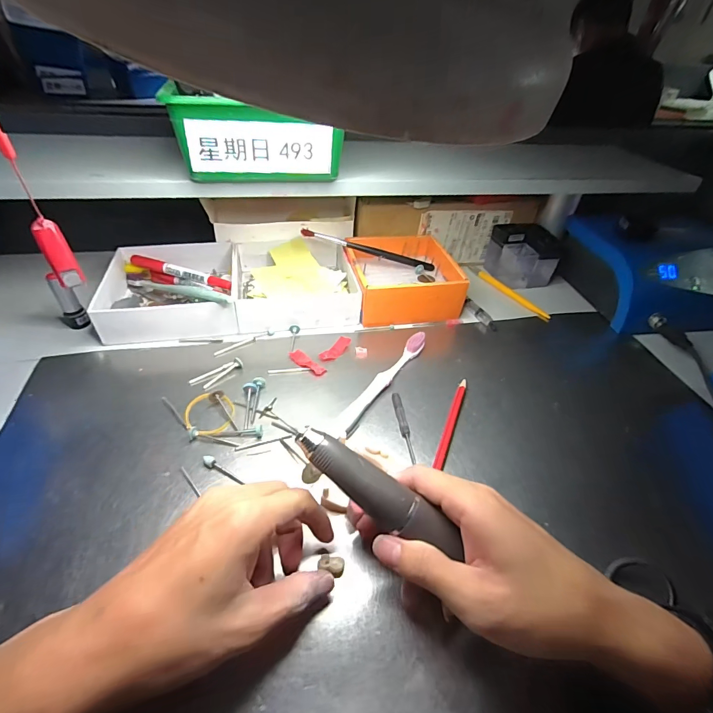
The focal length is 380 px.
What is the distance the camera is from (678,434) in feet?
1.20

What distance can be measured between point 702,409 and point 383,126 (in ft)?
1.41

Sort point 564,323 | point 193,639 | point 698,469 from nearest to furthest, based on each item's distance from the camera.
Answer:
point 193,639 < point 698,469 < point 564,323

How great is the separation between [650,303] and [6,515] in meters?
0.62

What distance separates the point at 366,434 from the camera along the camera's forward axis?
31.1 centimetres

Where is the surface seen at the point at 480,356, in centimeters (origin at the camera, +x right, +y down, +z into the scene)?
(13.2, 0.0, 40.8)

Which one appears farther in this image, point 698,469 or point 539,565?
point 698,469

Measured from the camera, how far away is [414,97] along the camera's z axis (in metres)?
0.10

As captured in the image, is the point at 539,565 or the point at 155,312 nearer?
the point at 539,565

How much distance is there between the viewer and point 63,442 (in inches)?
11.63

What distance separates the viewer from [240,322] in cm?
39.4

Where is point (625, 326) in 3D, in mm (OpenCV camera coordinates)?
(308, -35, 438)

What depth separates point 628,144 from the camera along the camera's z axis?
23.47 inches

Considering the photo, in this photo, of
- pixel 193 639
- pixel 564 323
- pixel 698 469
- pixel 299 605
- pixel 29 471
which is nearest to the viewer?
pixel 193 639

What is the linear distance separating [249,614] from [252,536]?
33 mm

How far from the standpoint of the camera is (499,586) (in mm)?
175

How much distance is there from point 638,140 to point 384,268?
47.2 centimetres

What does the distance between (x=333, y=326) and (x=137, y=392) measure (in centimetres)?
19.8

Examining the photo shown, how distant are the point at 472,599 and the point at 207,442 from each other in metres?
0.21

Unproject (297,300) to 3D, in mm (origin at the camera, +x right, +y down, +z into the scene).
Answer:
(-63, -60, 410)

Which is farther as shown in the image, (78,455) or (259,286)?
(259,286)

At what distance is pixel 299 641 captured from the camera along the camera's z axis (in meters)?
0.21

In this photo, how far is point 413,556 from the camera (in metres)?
0.20
